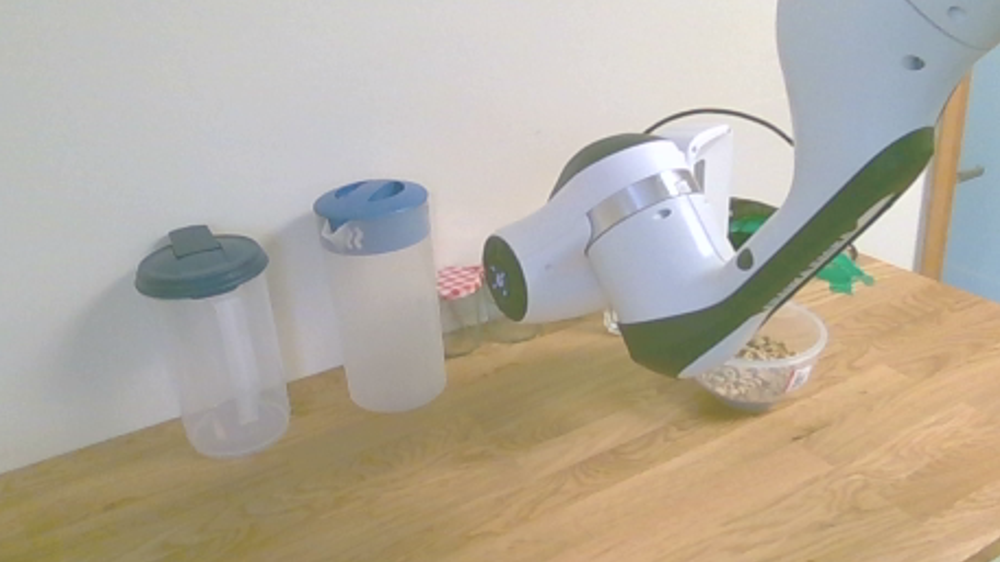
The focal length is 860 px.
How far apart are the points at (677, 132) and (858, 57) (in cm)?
31.6
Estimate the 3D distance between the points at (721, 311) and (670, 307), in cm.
3.6
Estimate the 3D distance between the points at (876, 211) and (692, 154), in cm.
24.8
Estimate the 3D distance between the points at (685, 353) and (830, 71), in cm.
21.1
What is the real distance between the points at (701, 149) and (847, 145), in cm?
28.8
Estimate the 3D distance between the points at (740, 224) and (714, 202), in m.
0.07
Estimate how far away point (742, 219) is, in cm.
82.7
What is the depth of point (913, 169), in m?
0.47
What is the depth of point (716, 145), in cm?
76.3
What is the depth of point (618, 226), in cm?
59.9
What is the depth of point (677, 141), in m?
0.74
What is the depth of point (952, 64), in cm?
43.7
